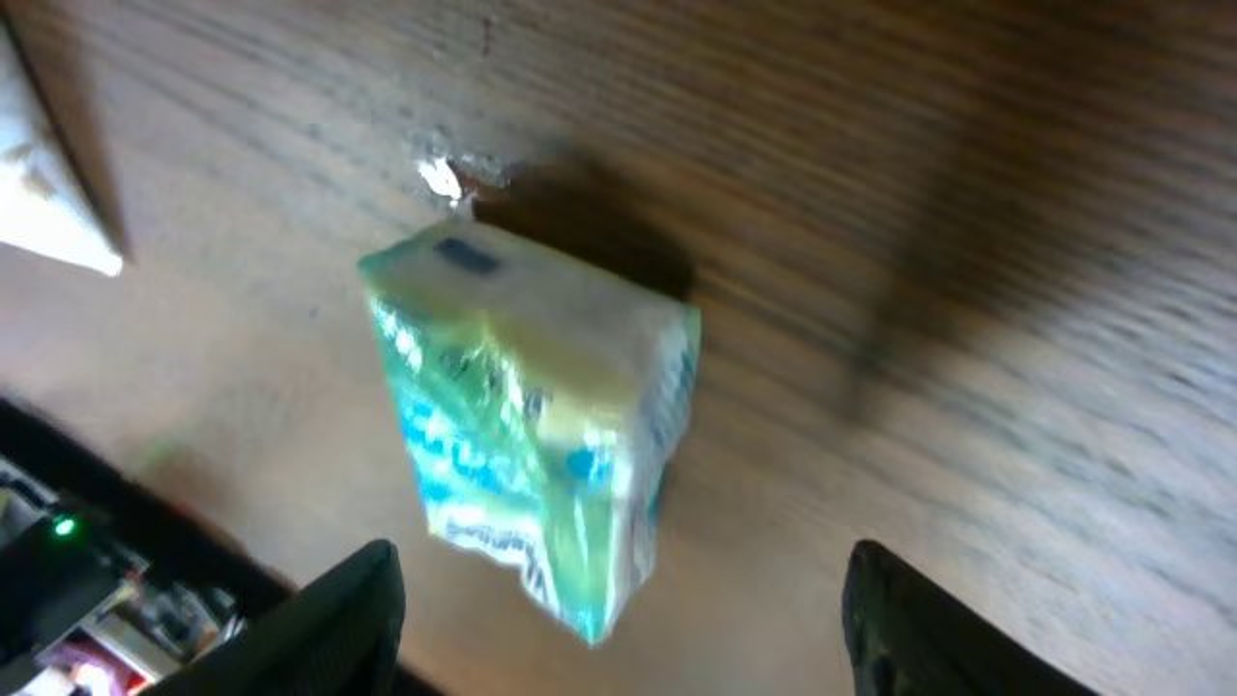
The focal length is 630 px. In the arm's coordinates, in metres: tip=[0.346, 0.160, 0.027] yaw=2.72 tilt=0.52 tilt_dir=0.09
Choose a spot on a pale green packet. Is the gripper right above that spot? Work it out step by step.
Pale green packet: pixel (538, 354)
Going straight down, the gripper lands at: (624, 552)
Error right in the image: about -0.014 m
Error up in the image: about 0.033 m
Image right, in the arm's axes = (cos(yaw), sin(yaw)) = (cos(2.72), sin(2.72)) = (-0.912, 0.409)
Image up, in the arm's axes = (-sin(yaw), cos(yaw)) = (-0.409, -0.912)
Move = error right * image right + error up * image up = -0.014 * (-0.912, 0.409) + 0.033 * (-0.409, -0.912) = (-0.001, -0.036) m
Goal = tip + move = (0.346, 0.160) + (-0.001, -0.036) = (0.345, 0.124) m
Length of the move = sqrt((-0.001)^2 + (-0.036)^2) = 0.036 m
Lined up (within 0.02 m)? 0.036 >= 0.02, so no
